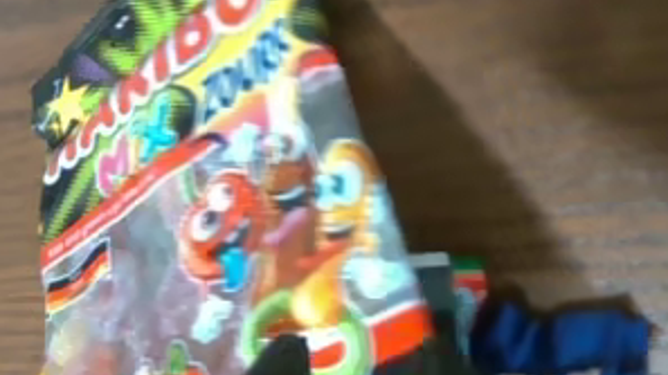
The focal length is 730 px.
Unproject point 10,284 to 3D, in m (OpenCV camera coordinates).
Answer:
(-0.114, 0.033, 0.265)

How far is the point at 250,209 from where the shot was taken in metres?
0.160

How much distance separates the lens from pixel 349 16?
0.183 m

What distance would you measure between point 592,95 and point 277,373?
0.098 metres

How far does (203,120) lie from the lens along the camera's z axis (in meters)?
0.175

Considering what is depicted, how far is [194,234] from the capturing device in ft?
0.559

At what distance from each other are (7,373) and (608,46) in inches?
9.08

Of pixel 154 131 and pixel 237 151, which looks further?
pixel 154 131

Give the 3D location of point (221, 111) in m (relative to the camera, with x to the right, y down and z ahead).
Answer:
(-0.026, -0.018, 0.172)

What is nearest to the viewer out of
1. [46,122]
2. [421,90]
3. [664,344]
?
[664,344]

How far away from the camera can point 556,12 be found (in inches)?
6.10

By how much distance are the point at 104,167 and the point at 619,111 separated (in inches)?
5.16

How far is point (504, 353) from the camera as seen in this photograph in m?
0.161

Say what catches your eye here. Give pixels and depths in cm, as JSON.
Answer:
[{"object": "Haribo packet", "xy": [205, 191], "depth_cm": 17.0}]

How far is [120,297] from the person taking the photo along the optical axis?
0.603ft

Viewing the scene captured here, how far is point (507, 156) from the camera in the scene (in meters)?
0.164

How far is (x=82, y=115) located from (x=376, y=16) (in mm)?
92

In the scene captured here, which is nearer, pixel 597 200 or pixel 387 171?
pixel 597 200
